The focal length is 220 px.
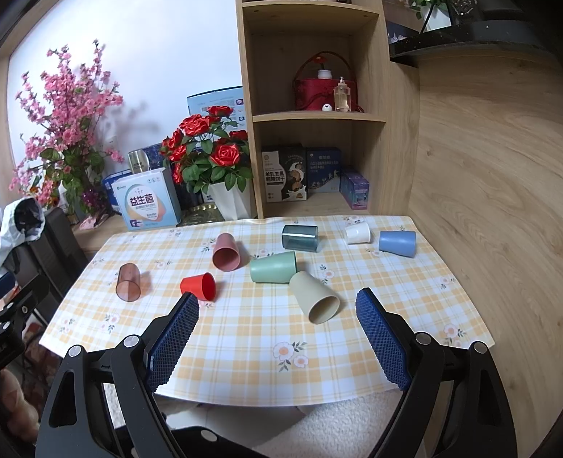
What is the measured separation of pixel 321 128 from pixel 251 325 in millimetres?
847

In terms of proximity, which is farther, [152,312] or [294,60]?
[294,60]

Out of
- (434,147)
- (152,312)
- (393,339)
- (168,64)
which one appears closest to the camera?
(393,339)

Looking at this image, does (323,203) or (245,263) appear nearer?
(245,263)

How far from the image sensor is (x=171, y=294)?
0.497 metres

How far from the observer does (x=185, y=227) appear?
2.550 ft

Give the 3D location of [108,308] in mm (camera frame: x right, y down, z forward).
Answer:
(-467, 210, 443)

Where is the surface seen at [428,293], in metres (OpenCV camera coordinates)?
(0.360, 0.152, 0.444)

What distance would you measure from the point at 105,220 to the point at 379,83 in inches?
56.61

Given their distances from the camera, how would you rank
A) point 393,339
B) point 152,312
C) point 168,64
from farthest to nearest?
point 168,64
point 152,312
point 393,339

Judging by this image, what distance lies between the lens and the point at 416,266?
1.728ft

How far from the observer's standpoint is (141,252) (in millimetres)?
657

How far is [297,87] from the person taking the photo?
0.749m

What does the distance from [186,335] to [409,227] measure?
768 millimetres

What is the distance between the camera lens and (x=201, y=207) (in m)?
0.969

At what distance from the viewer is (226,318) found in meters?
0.438

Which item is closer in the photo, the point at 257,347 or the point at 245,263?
the point at 257,347

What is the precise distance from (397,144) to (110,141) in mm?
1353

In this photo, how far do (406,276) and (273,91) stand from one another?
85.1 cm

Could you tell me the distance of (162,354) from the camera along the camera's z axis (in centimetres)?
6.9

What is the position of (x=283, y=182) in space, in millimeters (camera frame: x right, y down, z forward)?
(10, -192, 909)

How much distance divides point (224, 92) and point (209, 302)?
78.2 cm

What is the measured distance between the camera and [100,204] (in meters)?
0.951
